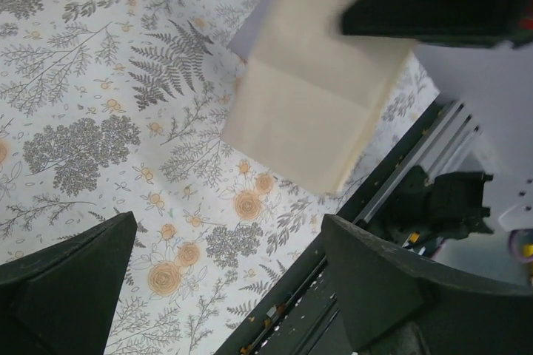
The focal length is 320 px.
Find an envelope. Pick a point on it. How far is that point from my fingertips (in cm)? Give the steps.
Where the fingertips would meet: pixel (227, 221), depth: about 14.9 cm
Envelope: pixel (318, 80), depth: about 20.3 cm
Forward = object depth - fingertip depth = 20.3 - 14.9 = 5.4 cm
Right of the fingertips: about 5.8 cm
Down from the fingertips: about -8.3 cm
Straight-line distance = sqrt(forward^2 + right^2 + down^2) = sqrt(5.4^2 + 5.8^2 + (-8.3)^2) = 11.5 cm
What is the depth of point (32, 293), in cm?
7.4
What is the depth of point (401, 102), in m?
0.600
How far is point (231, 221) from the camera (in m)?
0.435
